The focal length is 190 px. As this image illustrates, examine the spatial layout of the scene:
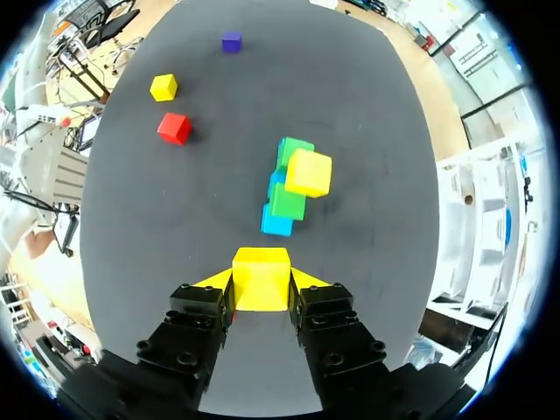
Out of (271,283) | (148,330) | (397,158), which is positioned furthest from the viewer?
(397,158)

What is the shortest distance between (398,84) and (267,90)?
315 mm

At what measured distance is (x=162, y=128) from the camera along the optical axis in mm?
184

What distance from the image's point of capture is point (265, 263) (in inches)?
3.82

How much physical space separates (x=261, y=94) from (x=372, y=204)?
225mm

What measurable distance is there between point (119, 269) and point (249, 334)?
0.679 ft

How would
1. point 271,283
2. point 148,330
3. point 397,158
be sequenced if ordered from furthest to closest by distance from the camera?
point 397,158
point 148,330
point 271,283

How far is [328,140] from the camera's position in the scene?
23.8cm

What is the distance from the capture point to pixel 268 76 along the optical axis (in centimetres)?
23.6

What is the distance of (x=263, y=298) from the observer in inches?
3.72

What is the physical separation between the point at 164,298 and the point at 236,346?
4.74 inches

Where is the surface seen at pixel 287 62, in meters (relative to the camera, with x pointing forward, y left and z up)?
(0.243, -0.031, 0.238)

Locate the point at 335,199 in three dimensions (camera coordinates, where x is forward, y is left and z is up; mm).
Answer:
(232, -87, 6)

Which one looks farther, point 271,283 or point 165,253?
point 165,253

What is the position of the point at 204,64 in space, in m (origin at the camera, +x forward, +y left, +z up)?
(0.227, 0.106, 0.231)

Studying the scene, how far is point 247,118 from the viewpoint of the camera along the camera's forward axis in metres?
0.227

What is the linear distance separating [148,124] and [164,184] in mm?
100

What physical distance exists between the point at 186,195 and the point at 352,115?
0.266 metres

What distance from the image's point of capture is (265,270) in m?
0.097

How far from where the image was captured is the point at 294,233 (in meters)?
0.222

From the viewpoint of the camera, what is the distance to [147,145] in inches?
8.20

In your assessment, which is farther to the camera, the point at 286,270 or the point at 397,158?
the point at 397,158
